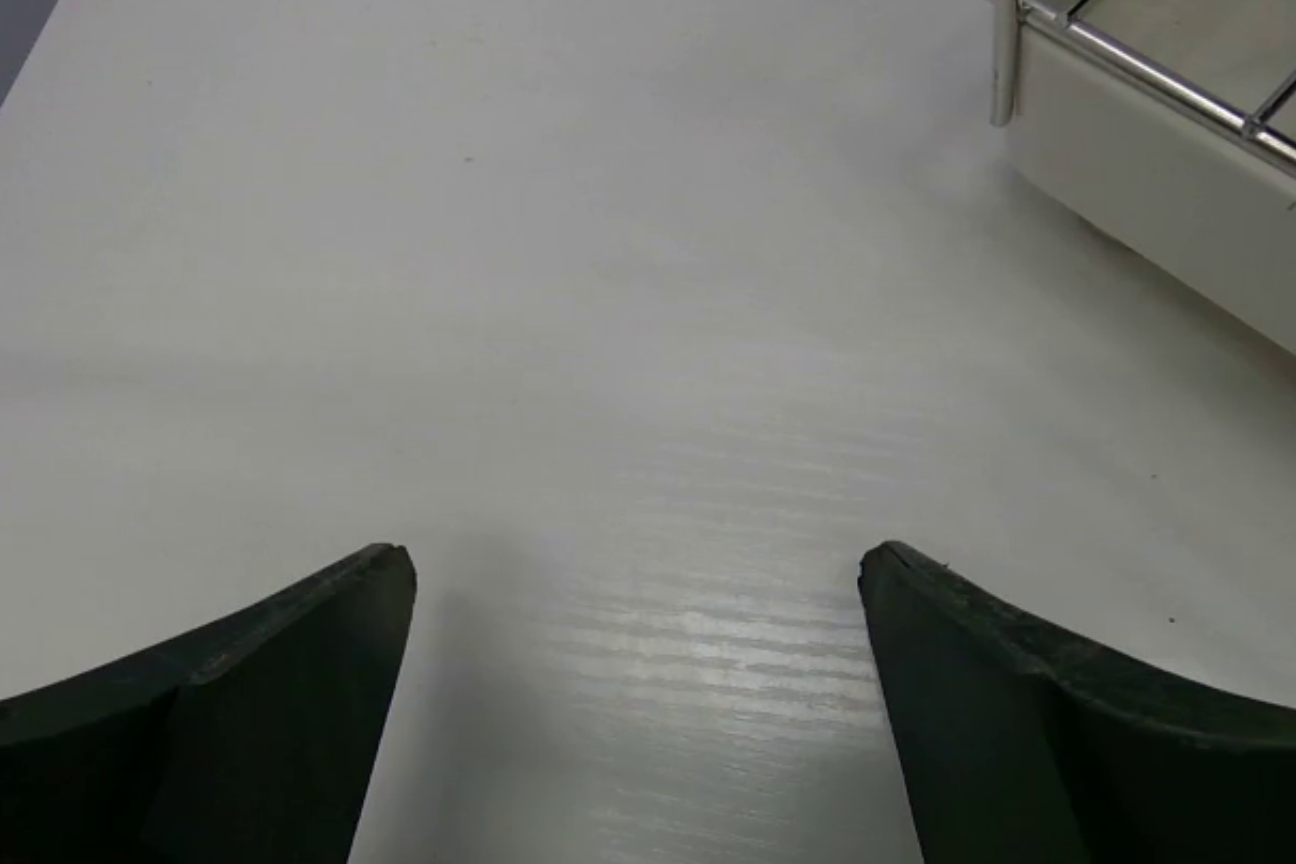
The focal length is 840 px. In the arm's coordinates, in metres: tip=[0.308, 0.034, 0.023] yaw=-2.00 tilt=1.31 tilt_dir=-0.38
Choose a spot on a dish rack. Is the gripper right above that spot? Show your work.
Dish rack: pixel (1200, 178)
Going straight down, the gripper lands at: (646, 577)
Gap right in the picture ≈ 0.096 m
Gap up in the picture ≈ 0.046 m
Picture right, in the arm's axes = (cos(yaw), sin(yaw)) = (cos(-2.00), sin(-2.00)) = (-0.416, -0.909)
Picture up, in the arm's axes = (-sin(yaw), cos(yaw)) = (0.909, -0.416)
Move = gap right × picture right + gap up × picture up = 0.096 × (-0.416, -0.909) + 0.046 × (0.909, -0.416) = (0.002, -0.106) m
Goal = tip + move = (0.308, 0.034) + (0.002, -0.106) = (0.310, -0.072) m
Length of the move = √(0.002² + (-0.106)²) = 0.106 m
Lined up (within 0.02 m)? 0.106 ≥ 0.02, so no
